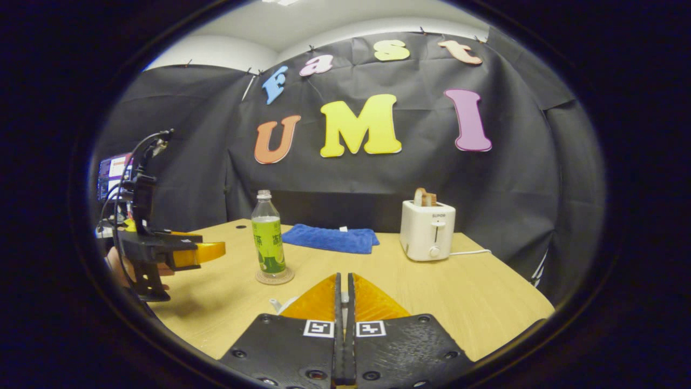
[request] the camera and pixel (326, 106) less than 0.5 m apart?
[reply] no
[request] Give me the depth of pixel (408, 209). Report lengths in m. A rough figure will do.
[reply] 0.50
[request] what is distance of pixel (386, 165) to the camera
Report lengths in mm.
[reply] 651
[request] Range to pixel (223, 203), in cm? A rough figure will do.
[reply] 96
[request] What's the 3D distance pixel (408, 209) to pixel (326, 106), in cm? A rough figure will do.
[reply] 67
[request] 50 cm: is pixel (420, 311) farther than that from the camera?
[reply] no
